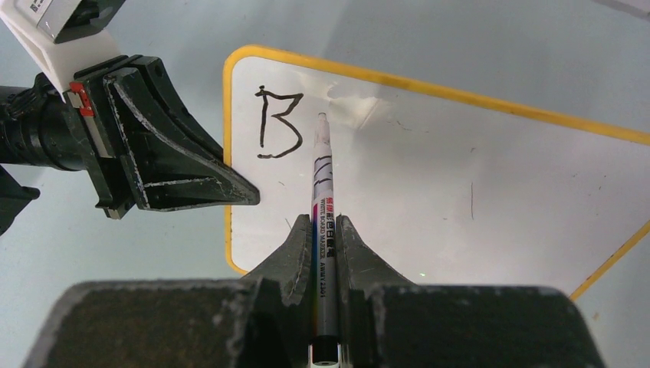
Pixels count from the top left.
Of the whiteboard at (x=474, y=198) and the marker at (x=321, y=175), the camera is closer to the marker.
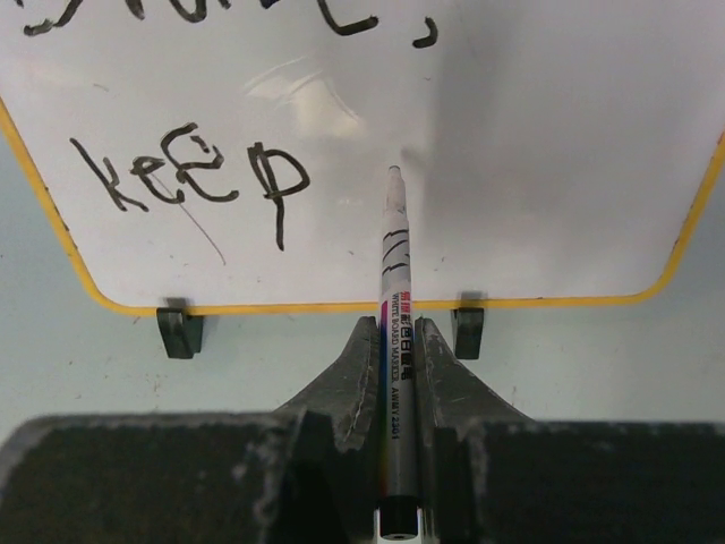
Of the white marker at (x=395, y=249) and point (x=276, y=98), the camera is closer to the white marker at (x=395, y=249).
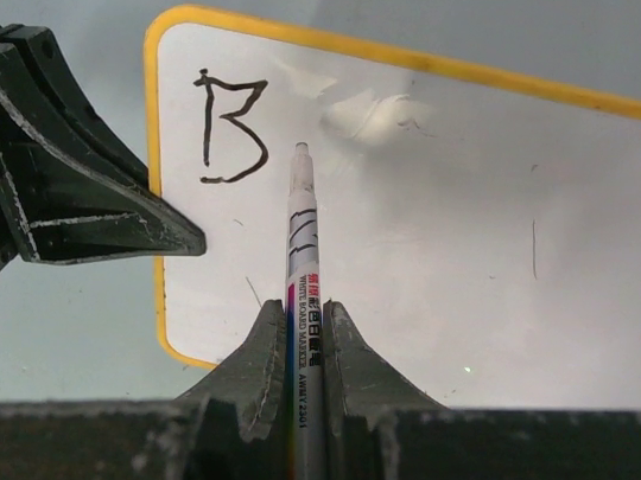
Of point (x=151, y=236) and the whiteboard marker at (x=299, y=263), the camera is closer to the whiteboard marker at (x=299, y=263).
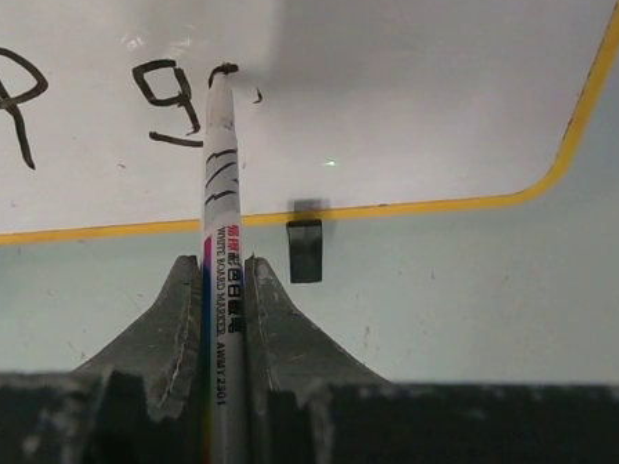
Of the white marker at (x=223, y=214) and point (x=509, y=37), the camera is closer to the white marker at (x=223, y=214).
